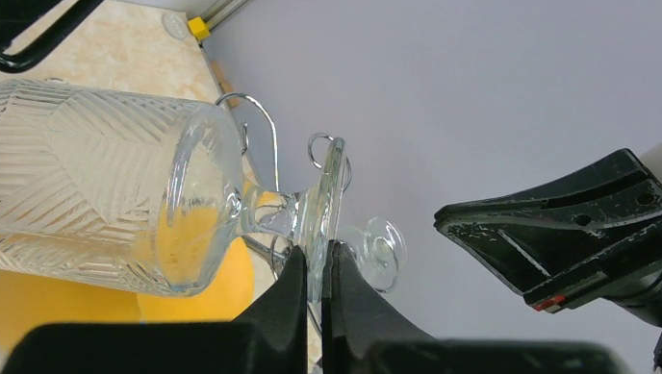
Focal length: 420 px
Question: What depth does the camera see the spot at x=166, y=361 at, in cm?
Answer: The camera is 3.2cm from the spot at x=166, y=361.

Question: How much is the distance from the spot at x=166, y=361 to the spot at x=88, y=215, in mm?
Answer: I'd say 111mm.

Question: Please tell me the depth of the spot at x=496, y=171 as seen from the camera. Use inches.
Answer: Depth: 26.6in.

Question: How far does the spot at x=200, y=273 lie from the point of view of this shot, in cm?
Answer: Somewhere near 14.3cm.

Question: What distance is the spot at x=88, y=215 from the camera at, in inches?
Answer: I'd estimate 4.9in.

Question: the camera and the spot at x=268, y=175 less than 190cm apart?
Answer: Yep

